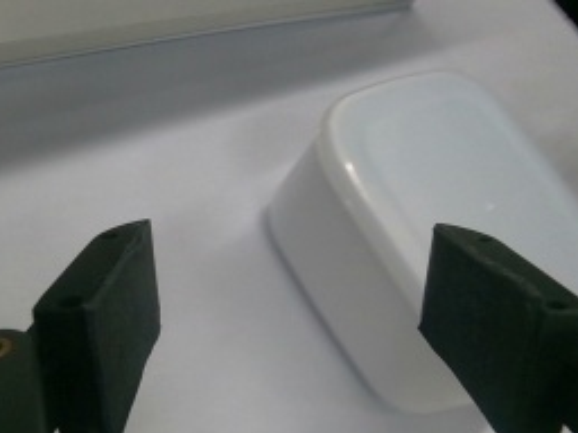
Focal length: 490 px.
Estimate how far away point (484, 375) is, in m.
0.088
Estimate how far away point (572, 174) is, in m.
0.356
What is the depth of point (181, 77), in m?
0.232
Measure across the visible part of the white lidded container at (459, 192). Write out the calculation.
Real size ~ 12.3 cm
Opposite edges: (322, 321), (549, 165)
Apparent size = sqrt((549 - 322)**2 + (321 - 165)**2) = 275 px
